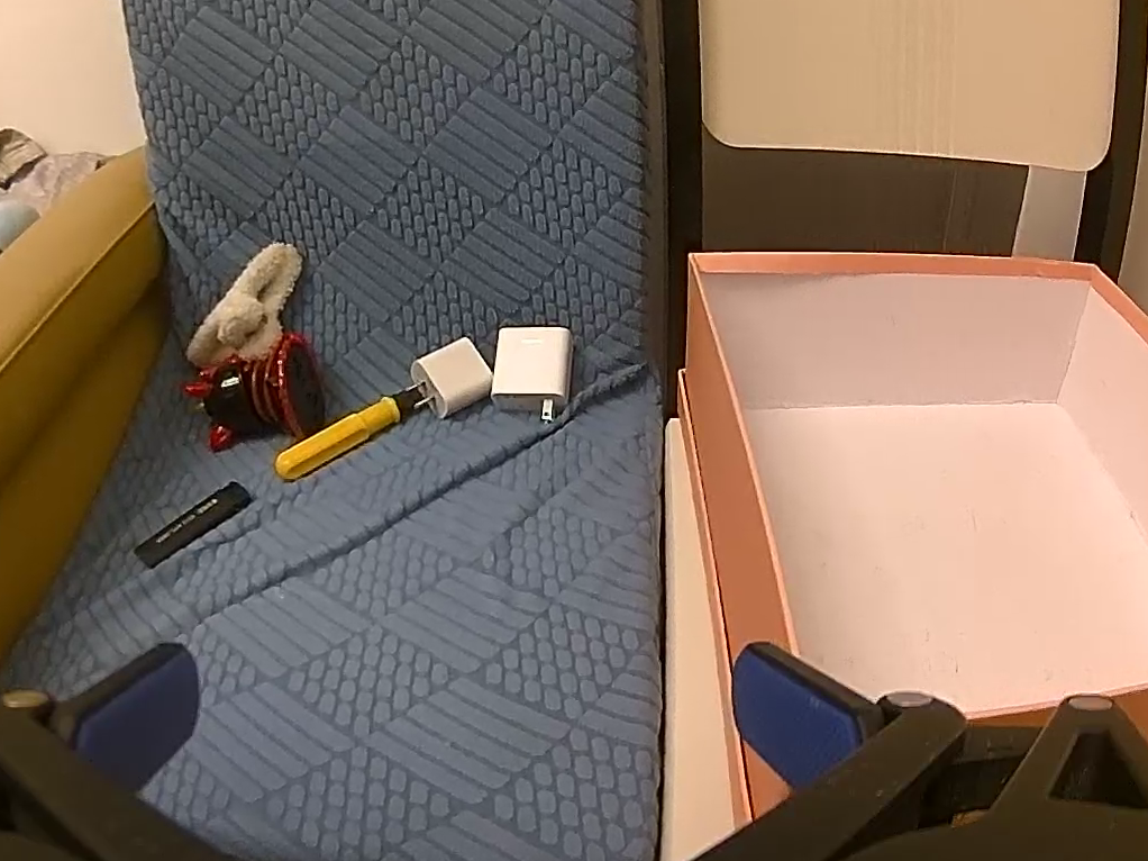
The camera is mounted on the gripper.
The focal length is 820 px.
Toward which side of the image, left or right, must the box located at (967,483) move to be horizontally centred? Answer: left
The charger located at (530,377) is where the box located at (967,483) has to end up. Which way does it move, left or right? Answer: left
Given a maximum jaw aperture of 12 cm, is the charger too wide to be grasped between the jaws? True or false? Answer: false
